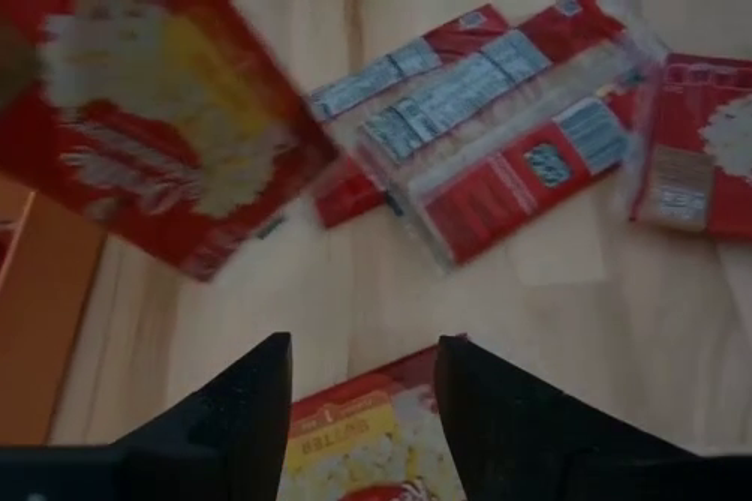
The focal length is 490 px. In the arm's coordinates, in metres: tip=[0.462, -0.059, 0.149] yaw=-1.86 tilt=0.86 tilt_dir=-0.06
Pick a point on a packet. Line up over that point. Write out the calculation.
Packet: pixel (372, 486)
Going straight down, the gripper lands at: (427, 448)
Offset right in the image ≈ -0.027 m
Offset up in the image ≈ -0.017 m
Image right, in the arm's axes = (cos(yaw), sin(yaw)) = (cos(-1.86), sin(-1.86)) = (-0.285, -0.958)
Image up, in the arm's axes = (-sin(yaw), cos(yaw)) = (0.958, -0.285)
Move = offset right × image right + offset up × image up = -0.027 × (-0.285, -0.958) + (-0.017) × (0.958, -0.285) = (-0.009, 0.031) m
New position = tip + move = (0.462, -0.059) + (-0.009, 0.031) = (0.453, -0.028) m
Length of the move = √((-0.009)² + 0.031²) = 0.032 m
Lined up to begin with (within 0.02 m)? 0.032 ≥ 0.02, so no
